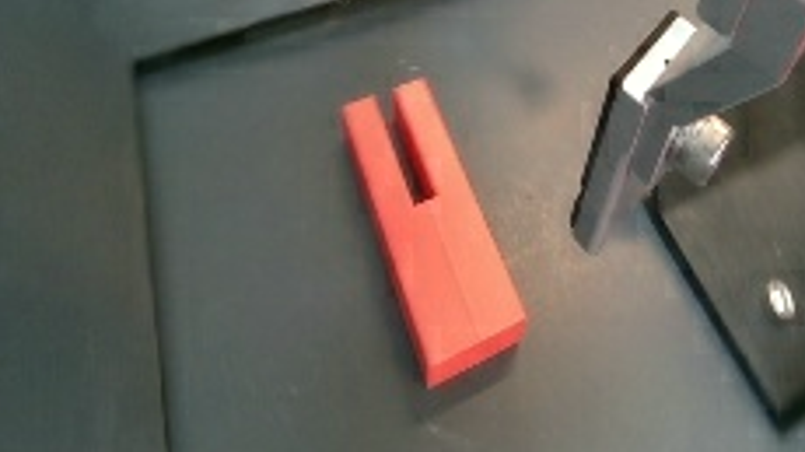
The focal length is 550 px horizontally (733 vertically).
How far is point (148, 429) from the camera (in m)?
0.179
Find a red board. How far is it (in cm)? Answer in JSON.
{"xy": [460, 306], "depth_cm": 20.3}
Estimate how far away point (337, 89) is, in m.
0.271
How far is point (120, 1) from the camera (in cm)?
25.5
